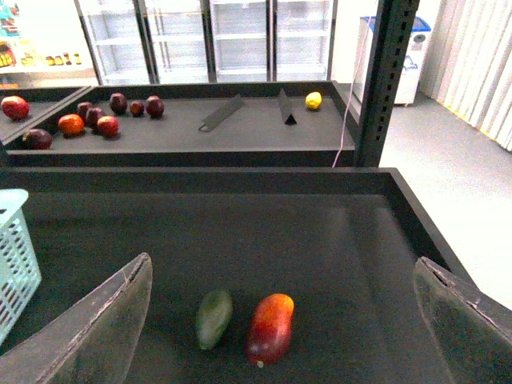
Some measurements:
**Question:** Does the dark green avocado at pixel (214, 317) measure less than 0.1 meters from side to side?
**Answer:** Yes.

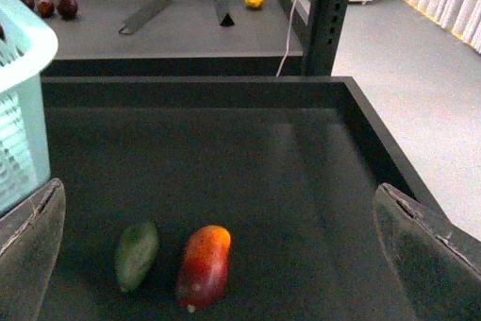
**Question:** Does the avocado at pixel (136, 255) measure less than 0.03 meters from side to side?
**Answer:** No.

